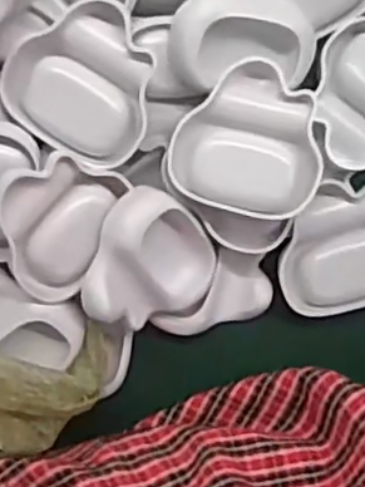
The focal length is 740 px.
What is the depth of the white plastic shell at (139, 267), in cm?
33.3
